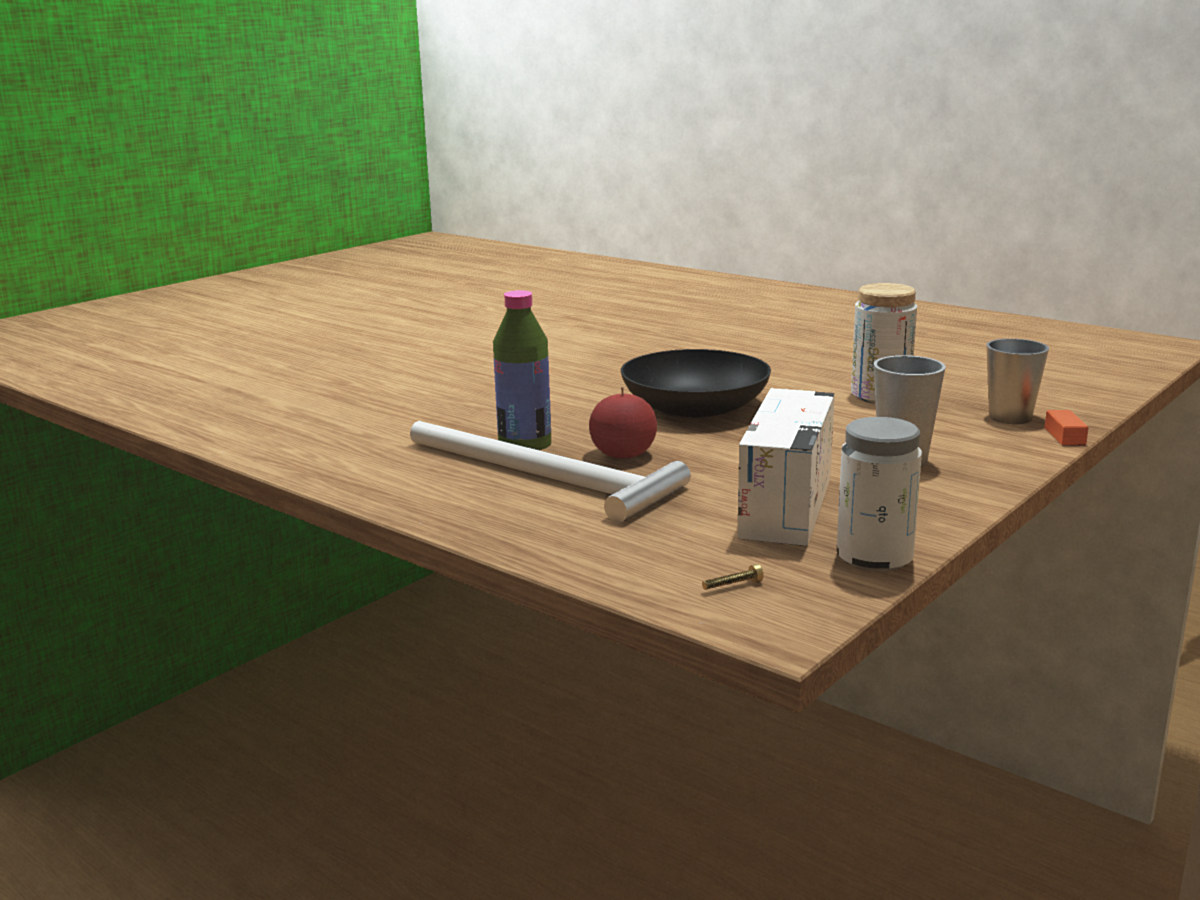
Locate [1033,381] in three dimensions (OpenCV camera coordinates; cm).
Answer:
(48.5, -7.7, 134.9)

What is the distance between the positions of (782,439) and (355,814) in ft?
4.120

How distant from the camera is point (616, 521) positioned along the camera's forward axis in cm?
113.5

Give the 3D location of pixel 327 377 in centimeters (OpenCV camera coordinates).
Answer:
(-36.2, -9.6, 160.3)

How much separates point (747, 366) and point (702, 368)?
0.199ft

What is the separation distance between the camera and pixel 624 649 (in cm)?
249.9

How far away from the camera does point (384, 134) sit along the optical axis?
8.117 feet

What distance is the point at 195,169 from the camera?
85.18 inches

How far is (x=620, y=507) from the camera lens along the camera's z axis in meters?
1.127

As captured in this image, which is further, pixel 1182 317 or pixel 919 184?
pixel 919 184

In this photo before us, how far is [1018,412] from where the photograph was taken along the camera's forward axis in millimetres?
1364

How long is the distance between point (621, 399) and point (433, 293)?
2.860 feet

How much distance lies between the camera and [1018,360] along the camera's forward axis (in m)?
1.336

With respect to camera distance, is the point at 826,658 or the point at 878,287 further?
the point at 878,287

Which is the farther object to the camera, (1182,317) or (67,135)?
(67,135)

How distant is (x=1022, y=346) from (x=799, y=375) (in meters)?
0.289

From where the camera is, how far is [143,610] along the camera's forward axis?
226.9 centimetres
